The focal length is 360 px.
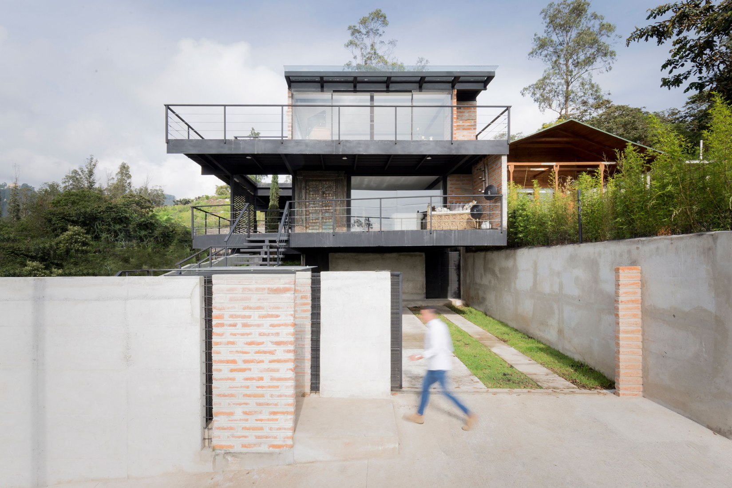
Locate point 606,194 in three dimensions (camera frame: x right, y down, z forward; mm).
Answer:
(3993, -815, 5926)

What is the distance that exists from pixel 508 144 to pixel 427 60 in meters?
20.6

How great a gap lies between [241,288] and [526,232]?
309 inches

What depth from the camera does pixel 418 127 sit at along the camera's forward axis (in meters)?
12.3

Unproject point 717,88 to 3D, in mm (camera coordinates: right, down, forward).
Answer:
(11459, -5085, 11617)

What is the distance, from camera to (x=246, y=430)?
3.34 m

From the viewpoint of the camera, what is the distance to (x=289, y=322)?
11.0 feet

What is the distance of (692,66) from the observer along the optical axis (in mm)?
11414

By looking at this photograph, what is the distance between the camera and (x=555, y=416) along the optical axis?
418 centimetres

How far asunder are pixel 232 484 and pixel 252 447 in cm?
31

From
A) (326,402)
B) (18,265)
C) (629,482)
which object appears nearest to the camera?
(629,482)

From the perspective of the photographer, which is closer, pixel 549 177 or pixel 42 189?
pixel 549 177

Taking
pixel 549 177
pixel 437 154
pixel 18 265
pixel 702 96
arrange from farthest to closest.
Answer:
1. pixel 18 265
2. pixel 702 96
3. pixel 549 177
4. pixel 437 154

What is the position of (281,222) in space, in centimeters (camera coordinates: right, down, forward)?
(-227, -56, 955)

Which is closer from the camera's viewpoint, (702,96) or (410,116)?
(410,116)

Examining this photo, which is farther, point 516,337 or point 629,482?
point 516,337

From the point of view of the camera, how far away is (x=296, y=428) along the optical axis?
12.1 feet

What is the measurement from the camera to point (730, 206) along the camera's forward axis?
149 inches

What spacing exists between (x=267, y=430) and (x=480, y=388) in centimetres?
308

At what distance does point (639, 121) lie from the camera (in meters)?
22.2

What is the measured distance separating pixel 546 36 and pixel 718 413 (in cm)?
2767

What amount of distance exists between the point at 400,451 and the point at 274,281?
2.07 m

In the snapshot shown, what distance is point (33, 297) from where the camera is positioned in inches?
131
